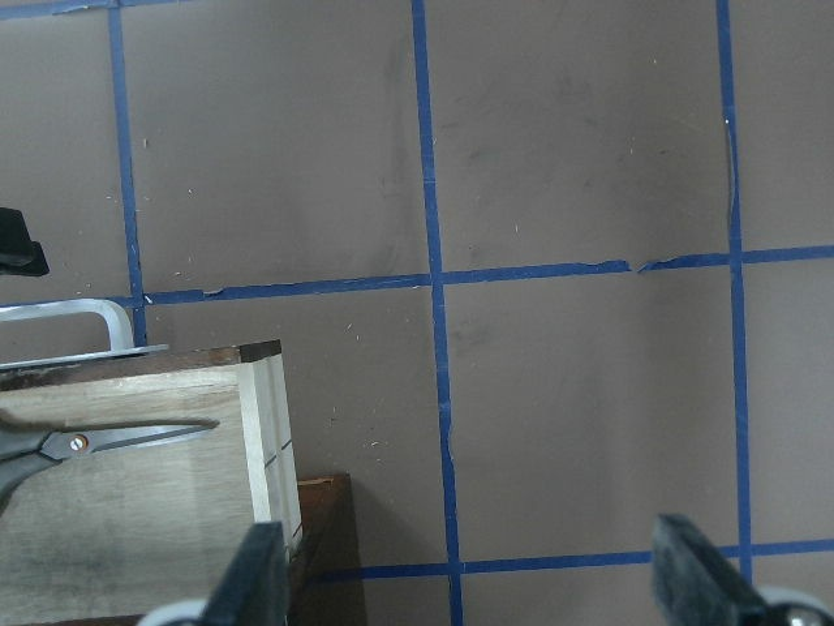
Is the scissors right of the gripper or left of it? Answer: Left.
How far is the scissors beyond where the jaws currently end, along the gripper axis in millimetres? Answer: 192 millimeters.
